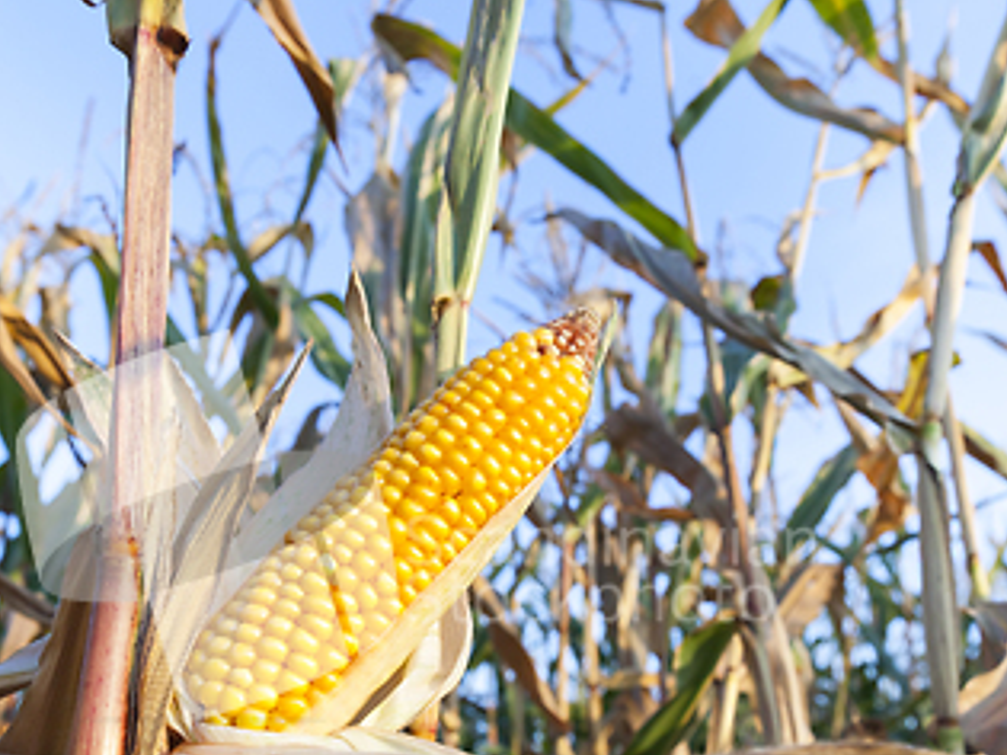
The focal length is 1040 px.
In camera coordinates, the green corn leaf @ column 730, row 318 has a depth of sixty-three centimetres.
